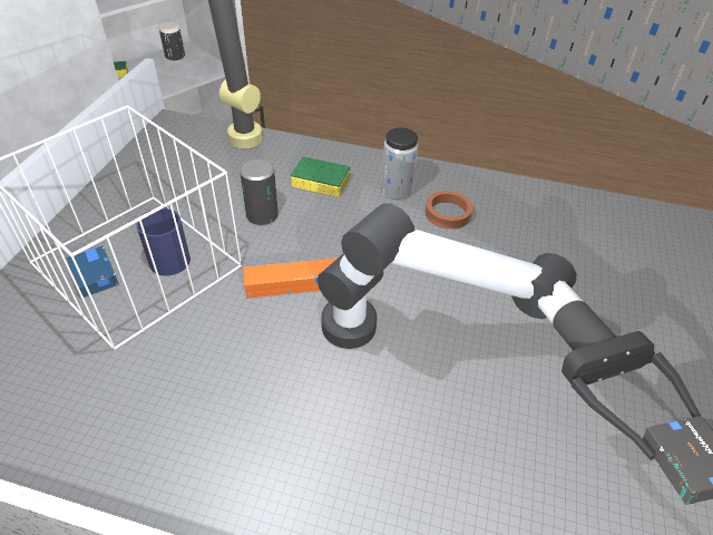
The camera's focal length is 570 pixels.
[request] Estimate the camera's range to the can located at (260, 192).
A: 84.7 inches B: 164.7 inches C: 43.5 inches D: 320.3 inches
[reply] C
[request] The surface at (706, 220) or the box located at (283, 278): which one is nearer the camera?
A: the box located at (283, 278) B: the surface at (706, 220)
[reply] A
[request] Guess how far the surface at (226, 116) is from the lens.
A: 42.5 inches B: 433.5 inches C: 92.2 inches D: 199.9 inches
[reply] C
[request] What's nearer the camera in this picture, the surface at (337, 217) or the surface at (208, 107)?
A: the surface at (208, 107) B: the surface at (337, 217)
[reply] B
